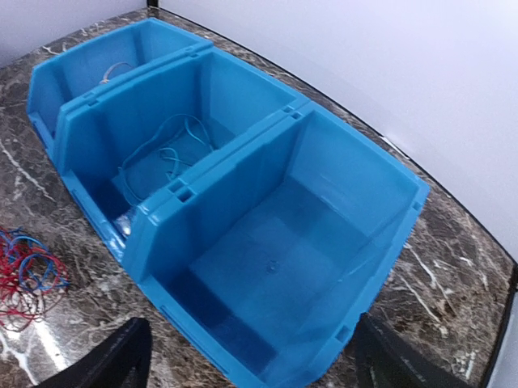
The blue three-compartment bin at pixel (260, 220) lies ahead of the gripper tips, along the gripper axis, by 20.9 cm.
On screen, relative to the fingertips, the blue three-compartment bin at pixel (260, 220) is higher.
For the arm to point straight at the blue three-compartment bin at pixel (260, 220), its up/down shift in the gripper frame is 7.4 cm down.
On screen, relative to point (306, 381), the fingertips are higher.
